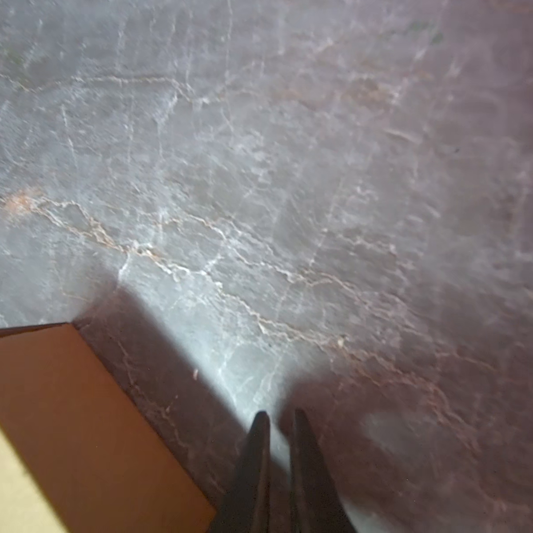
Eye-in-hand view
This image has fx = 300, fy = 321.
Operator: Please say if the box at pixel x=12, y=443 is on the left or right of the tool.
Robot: left
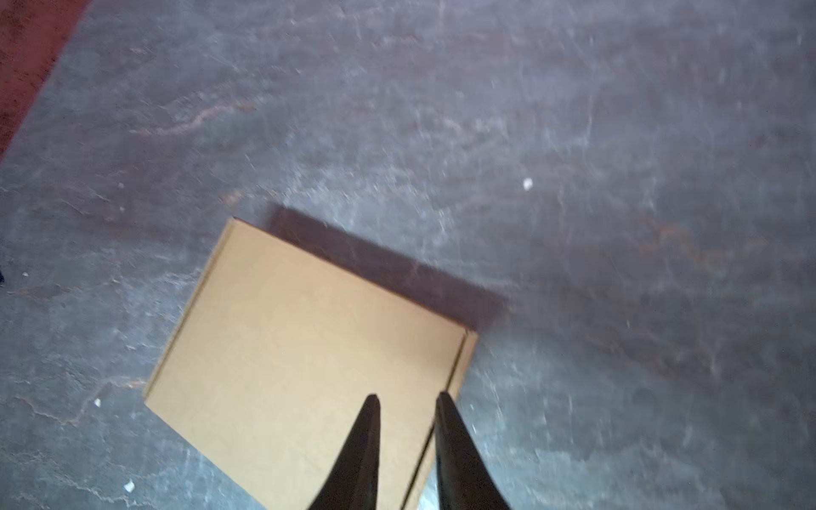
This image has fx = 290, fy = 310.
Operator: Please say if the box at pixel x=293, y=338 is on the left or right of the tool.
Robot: left
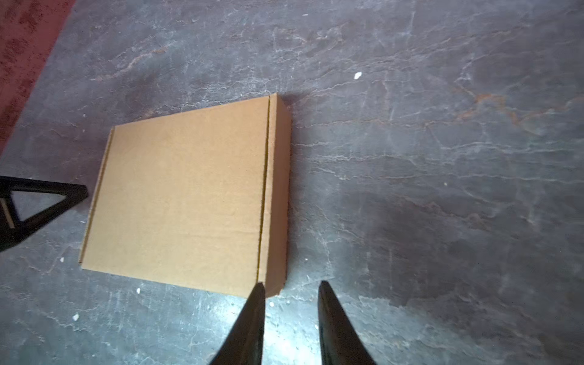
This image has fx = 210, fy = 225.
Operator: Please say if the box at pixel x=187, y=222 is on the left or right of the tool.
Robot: left
